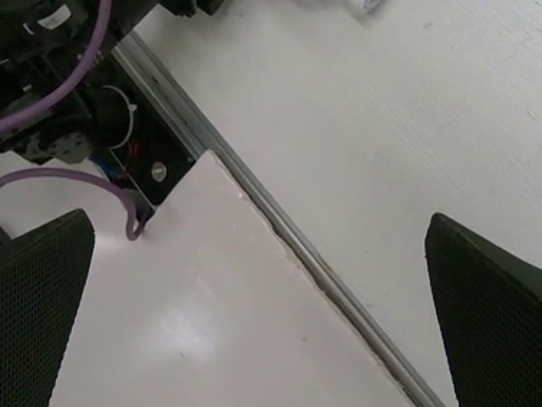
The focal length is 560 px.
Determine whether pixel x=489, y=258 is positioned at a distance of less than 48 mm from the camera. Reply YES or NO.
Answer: NO
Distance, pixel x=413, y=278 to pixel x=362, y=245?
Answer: Close to 5.0 cm.
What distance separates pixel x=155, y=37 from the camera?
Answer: Depth: 55.4 cm.
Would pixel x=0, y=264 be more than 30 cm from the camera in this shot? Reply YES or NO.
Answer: NO
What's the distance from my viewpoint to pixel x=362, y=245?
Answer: 48.1 cm.
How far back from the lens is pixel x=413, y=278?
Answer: About 46.2 cm.
